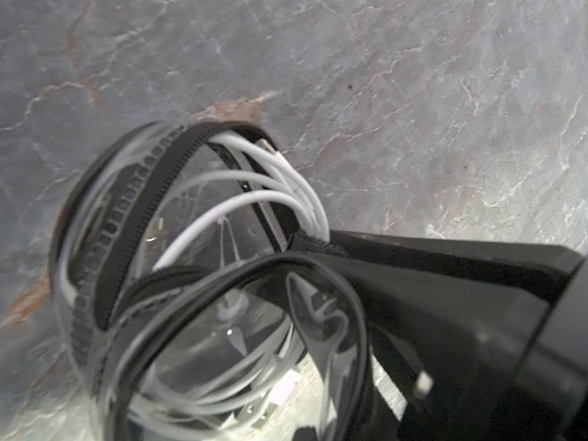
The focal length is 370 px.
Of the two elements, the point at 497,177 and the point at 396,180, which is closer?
the point at 396,180

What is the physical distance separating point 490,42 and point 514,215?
107 mm

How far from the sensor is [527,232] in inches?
10.19

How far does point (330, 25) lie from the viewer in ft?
0.597

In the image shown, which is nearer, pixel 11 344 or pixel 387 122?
pixel 11 344

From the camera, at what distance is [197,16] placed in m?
0.152

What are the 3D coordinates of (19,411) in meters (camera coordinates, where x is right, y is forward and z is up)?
(-0.087, 0.122, -0.057)

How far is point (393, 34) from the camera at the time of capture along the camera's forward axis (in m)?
0.201

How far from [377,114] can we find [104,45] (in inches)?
4.86

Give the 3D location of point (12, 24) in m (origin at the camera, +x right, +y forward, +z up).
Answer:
(-0.088, 0.125, 0.057)

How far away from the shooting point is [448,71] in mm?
221

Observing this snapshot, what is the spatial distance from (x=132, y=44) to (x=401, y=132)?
133 millimetres

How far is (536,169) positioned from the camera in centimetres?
26.5

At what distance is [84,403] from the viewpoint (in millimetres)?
129

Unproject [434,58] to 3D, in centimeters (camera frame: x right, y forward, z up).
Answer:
(8.1, 21.5, 8.7)

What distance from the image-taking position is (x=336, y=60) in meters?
0.183

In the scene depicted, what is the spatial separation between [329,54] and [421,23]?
0.068 meters

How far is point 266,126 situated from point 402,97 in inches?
3.33

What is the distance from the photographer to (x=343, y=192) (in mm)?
184

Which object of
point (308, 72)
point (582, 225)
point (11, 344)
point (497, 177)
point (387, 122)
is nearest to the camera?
point (11, 344)

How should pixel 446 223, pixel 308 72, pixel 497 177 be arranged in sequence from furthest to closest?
1. pixel 497 177
2. pixel 446 223
3. pixel 308 72

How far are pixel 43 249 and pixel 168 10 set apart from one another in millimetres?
92

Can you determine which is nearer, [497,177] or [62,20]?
[62,20]
